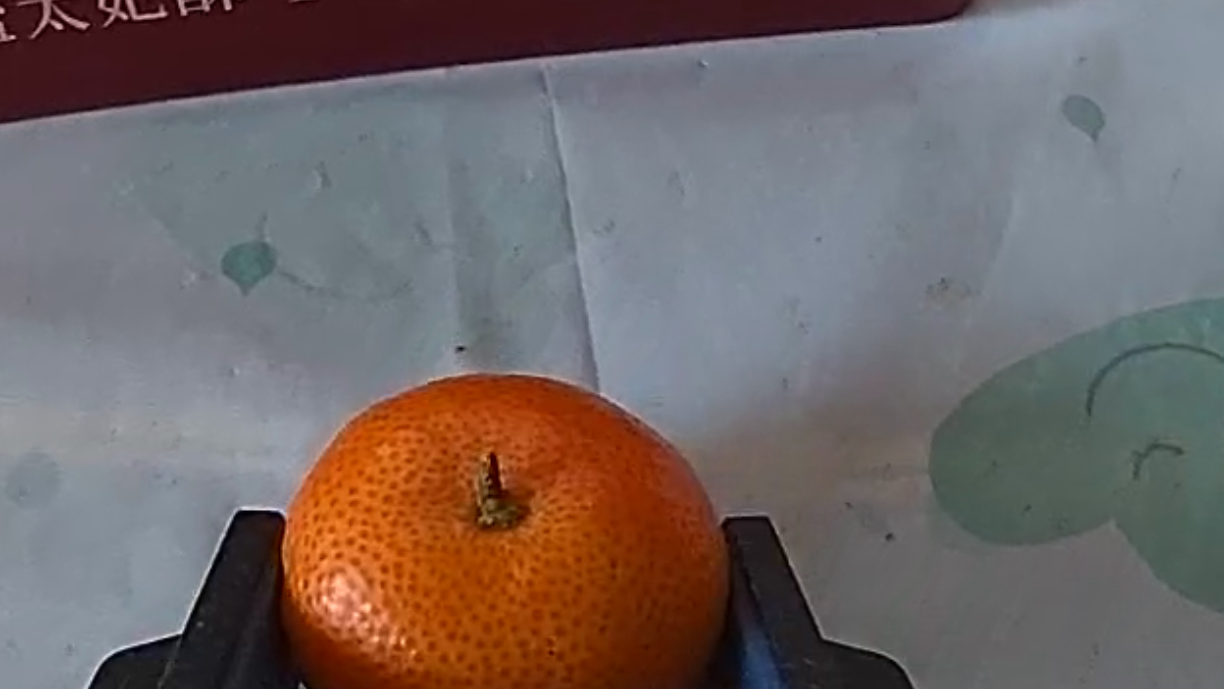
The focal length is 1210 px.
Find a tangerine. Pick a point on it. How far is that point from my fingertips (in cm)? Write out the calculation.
Where the fingertips would meet: pixel (494, 544), depth ≈ 13.1 cm
Tangerine: pixel (507, 562), depth ≈ 9.7 cm
Ahead = object depth − fingertip depth = 9.7 − 13.1 = -3.4 cm
Right of the fingertips ≈ 0.1 cm
Down from the fingertips ≈ -0.8 cm
Total distance = √(ahead² + right² + down²) = √((-3.4)² + 0.1² + (-0.8)²) = 3.5 cm
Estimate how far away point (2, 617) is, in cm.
12.7
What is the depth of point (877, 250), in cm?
15.7
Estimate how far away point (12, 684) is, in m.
0.122
